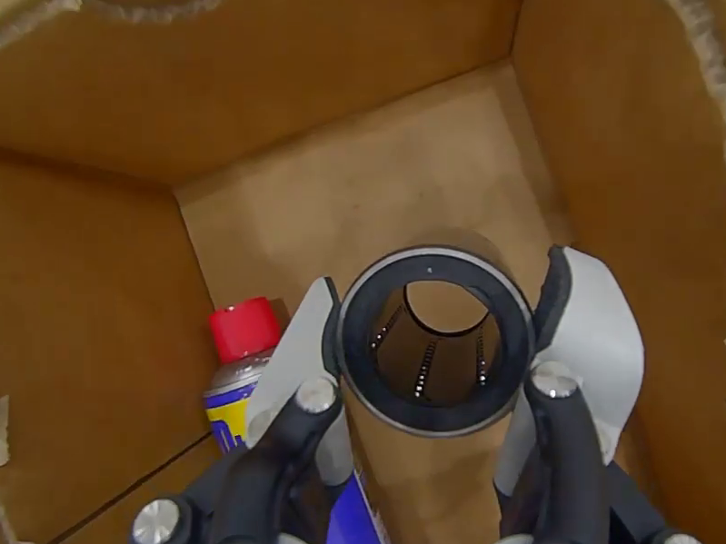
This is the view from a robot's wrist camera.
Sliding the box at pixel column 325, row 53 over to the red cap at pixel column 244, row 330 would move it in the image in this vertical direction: down.
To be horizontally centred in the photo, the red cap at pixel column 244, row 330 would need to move right.
